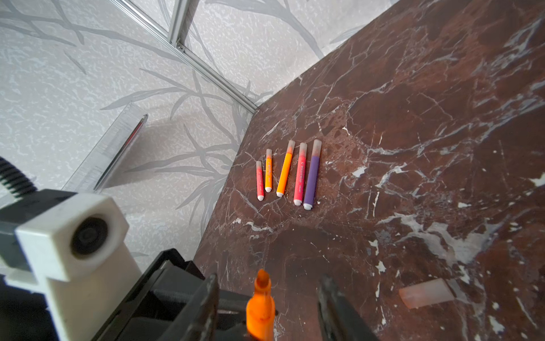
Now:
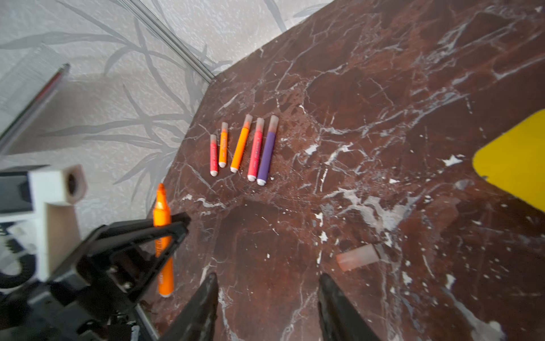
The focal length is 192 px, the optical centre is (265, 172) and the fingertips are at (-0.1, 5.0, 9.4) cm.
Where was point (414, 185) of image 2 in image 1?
[492, 209]
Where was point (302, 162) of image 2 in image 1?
[350, 185]
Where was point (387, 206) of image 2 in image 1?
[459, 234]
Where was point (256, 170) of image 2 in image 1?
[301, 194]
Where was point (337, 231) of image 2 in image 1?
[397, 262]
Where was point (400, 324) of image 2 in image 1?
out of view
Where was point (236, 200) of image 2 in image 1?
[283, 225]
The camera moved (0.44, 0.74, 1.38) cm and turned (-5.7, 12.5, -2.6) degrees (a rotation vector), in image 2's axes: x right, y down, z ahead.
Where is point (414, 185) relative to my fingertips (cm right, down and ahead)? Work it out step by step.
Same point in image 1: (492, 209)
Lens distortion: small
Without the rotation = (492, 209) rotated by (5.7, -12.5, 2.6) degrees = (408, 192)
Parallax in y = 192 - 185 = 7 px, too small to triangulate
Estimated depth ≈ 19.2 cm
Right of the camera = (x - centre x) × depth / focal length = (414 - 265) × 19.2 / 192 = 14.9 cm
Down from the camera = (y - centre y) × depth / focal length = (185 - 172) × 19.2 / 192 = 1.3 cm
From the fingertips = (right, down, depth) - fingertips = (14.9, 1.3, 19.2) - (-0.1, 5.0, 9.4) = (15.0, -3.7, 9.8) cm
Would the fingertips close on that exact spot? no
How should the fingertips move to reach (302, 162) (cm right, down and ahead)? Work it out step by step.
Same point in image 1: (350, 185)
Lens distortion: small
Without the rotation = (350, 185) rotated by (5.7, -12.5, 2.6) degrees = (303, 168)
Parallax in y = 168 - 162 = 6 px, too small to triangulate
Estimated depth ≈ 29.6 cm
Right of the camera = (x - centre x) × depth / focal length = (302 - 265) × 29.6 / 192 = 5.7 cm
Down from the camera = (y - centre y) × depth / focal length = (162 - 172) × 29.6 / 192 = -1.5 cm
From the fingertips = (right, down, depth) - fingertips = (5.7, -1.5, 29.6) - (-0.1, 5.0, 9.4) = (5.8, -6.5, 20.2) cm
Would the fingertips close on that exact spot? no
